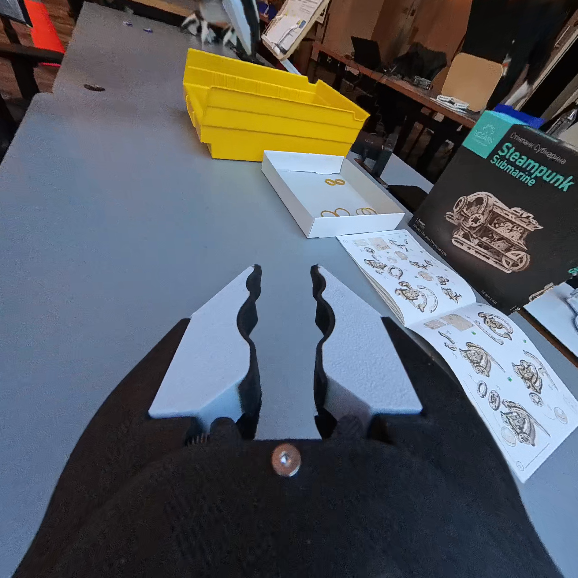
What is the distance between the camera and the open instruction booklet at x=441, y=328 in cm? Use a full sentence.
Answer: Looking through the camera, the open instruction booklet at x=441, y=328 is about 26.8 centimeters away.
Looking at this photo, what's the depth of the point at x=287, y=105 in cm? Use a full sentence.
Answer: The depth of the point at x=287, y=105 is 38.3 centimeters.
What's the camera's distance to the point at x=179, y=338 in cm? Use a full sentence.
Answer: From the viewpoint of this photo, the point at x=179, y=338 is 8.5 centimeters away.
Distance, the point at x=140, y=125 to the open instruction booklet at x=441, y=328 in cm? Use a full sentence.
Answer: The distance from the point at x=140, y=125 to the open instruction booklet at x=441, y=328 is 56.2 centimeters.
